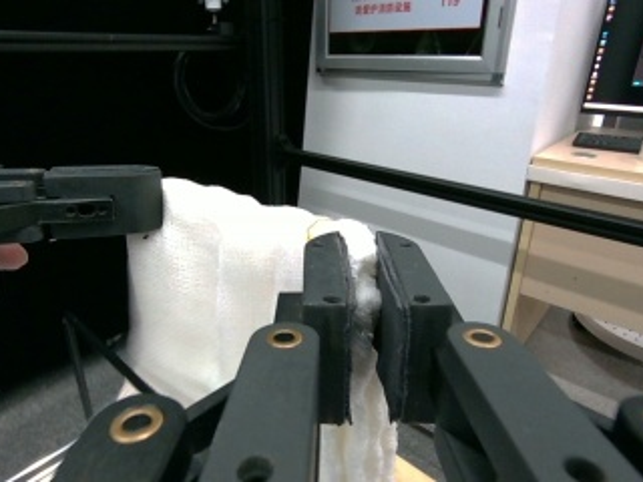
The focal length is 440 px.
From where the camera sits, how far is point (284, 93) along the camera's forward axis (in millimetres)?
1317

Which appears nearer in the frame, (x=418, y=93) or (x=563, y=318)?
(x=418, y=93)

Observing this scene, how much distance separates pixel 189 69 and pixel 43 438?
44.83 inches

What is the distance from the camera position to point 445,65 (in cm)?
119.8

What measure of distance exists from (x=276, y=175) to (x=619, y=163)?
94.0cm

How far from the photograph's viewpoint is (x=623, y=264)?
1117mm

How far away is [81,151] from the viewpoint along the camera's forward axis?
1.142 meters

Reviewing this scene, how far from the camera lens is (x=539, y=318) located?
1.666 meters

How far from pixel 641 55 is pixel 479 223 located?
26.40 inches

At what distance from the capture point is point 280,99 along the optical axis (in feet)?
4.284

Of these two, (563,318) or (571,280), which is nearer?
(571,280)

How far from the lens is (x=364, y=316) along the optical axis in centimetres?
9.4

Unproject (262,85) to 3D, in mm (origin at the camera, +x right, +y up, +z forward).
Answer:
(-172, 453, 1266)

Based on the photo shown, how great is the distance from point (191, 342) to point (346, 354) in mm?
116

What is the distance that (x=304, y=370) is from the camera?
0.061m

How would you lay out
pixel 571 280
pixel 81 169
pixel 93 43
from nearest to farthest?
1. pixel 81 169
2. pixel 93 43
3. pixel 571 280

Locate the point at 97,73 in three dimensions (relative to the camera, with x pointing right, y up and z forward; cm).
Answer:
(-57.3, 43.0, 110.9)

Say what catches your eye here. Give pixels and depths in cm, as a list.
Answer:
- cloth (218,292): 16.8 cm
